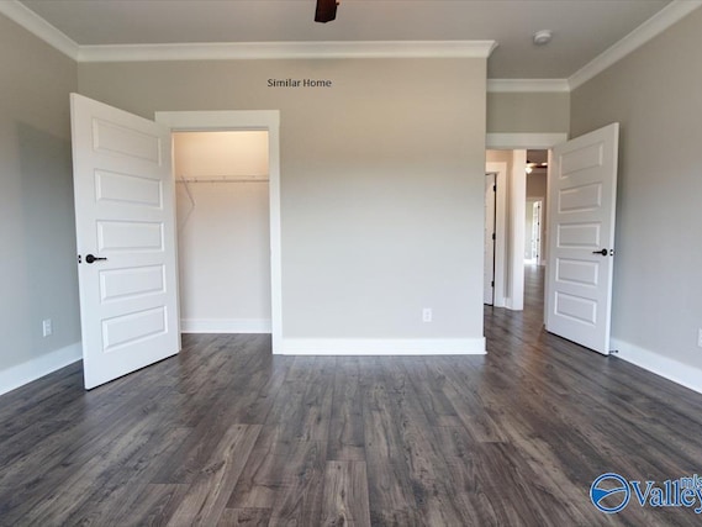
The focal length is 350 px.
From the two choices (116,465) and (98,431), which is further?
(98,431)

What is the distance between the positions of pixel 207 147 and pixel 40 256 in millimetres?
1952

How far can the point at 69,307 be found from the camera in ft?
9.54

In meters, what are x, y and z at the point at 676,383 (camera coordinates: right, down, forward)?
(2.39, 0.88, 2.58)

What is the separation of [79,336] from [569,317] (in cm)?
471

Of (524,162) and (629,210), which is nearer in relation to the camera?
(629,210)

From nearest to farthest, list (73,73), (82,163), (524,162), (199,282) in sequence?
(82,163)
(73,73)
(199,282)
(524,162)

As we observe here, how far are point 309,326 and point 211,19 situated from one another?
2621 mm

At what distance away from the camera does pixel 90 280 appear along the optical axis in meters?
2.44

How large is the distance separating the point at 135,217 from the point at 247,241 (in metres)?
1.32

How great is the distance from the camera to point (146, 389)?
245 cm

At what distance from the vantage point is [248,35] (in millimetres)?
2867

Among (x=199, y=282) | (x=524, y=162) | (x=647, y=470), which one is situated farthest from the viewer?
(x=524, y=162)

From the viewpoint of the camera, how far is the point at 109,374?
8.41ft

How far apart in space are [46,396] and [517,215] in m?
5.69

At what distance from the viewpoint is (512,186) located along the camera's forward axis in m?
5.27

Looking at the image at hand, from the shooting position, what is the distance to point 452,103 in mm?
3095

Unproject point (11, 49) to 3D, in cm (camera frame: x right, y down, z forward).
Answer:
(-244, -153, 244)

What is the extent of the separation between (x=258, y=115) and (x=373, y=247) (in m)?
1.57

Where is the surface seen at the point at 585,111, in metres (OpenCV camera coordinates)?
(2.39, -1.55, 3.57)

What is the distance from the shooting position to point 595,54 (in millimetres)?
3241

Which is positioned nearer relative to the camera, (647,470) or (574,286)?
(647,470)

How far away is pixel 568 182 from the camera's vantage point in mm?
3580
